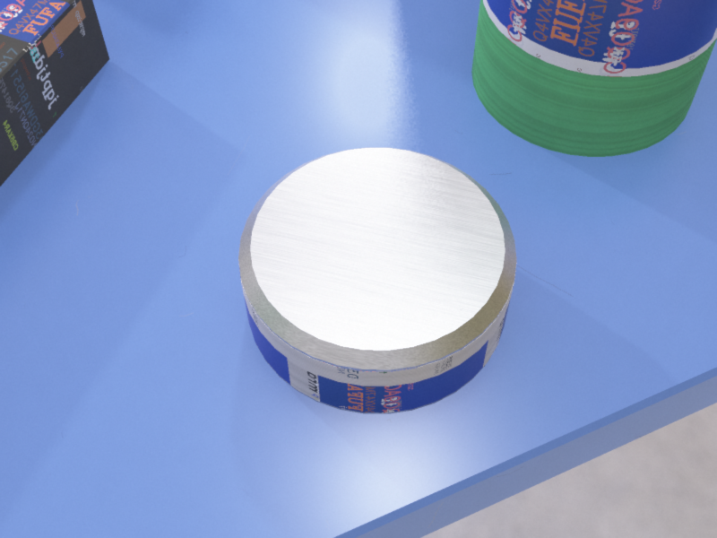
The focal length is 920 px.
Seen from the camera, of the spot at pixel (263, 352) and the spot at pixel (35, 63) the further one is the spot at pixel (35, 63).
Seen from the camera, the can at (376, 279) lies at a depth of 10.7 in.
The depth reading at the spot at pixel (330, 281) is 10.7 in.
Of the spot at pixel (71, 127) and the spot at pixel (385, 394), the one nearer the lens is the spot at pixel (385, 394).
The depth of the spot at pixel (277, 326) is 10.4 in.
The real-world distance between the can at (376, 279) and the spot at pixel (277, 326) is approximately 1.3 in.
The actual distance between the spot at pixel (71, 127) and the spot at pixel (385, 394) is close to 6.8 in.
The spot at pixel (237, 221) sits 13.0 in from the camera.
